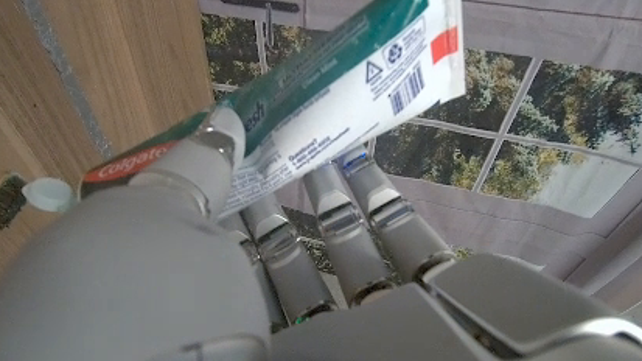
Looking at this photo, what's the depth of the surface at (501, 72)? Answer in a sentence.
The surface at (501, 72) has a depth from the camera of 49.9 cm.
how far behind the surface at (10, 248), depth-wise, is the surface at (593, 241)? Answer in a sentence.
Seen from the camera, the surface at (593, 241) lies further off than the surface at (10, 248) by about 30.8 cm.
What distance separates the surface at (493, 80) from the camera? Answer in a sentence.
Along the camera's viewing axis, the surface at (493, 80) is 50.8 cm out.
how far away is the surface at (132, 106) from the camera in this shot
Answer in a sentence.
As far as I can tell, the surface at (132, 106) is 45.6 cm from the camera.
